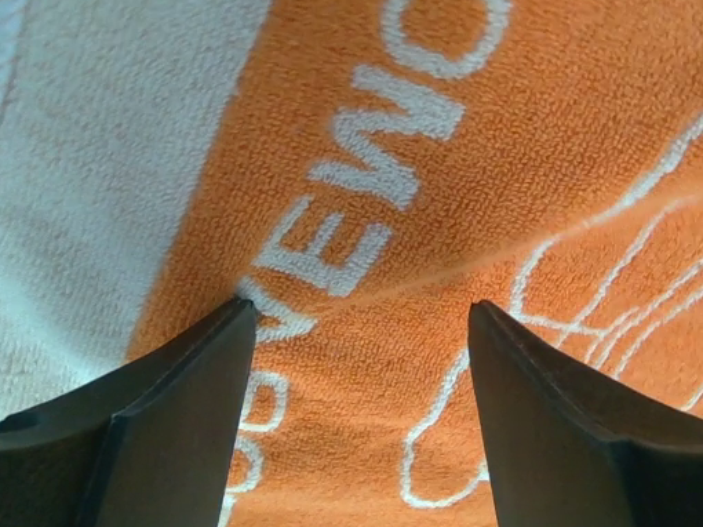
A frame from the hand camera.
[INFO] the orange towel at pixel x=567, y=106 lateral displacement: right 5 cm
